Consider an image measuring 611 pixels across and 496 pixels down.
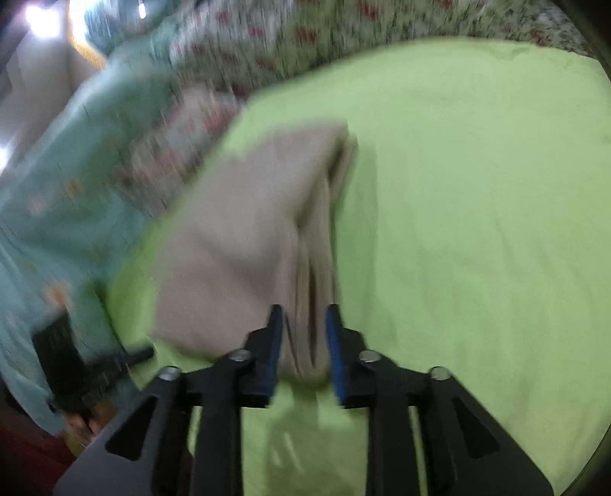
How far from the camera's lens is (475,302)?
0.12 meters

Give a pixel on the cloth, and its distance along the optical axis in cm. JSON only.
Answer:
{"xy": [248, 248], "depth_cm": 17.9}

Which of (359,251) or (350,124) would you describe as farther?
(350,124)

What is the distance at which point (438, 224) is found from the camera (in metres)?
0.15

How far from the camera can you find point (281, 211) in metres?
0.18

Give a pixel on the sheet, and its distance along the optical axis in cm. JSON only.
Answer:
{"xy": [477, 229], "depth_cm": 13.5}

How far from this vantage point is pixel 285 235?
0.17 meters

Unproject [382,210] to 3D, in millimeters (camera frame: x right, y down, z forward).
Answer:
(69, -34, 190)

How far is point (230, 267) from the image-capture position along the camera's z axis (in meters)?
0.19

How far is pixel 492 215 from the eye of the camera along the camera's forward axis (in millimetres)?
131

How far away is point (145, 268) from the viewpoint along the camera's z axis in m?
0.45

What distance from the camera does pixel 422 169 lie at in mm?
185

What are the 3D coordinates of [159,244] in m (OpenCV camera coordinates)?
(-0.327, -0.013, 0.475)

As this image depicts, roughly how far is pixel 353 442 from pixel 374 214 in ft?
0.59

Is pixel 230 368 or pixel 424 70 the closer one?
pixel 230 368

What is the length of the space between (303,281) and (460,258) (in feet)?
0.36

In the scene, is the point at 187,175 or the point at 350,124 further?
the point at 187,175

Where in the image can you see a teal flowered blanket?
[57,229]

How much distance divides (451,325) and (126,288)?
65.2cm

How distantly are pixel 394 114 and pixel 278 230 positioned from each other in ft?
0.68
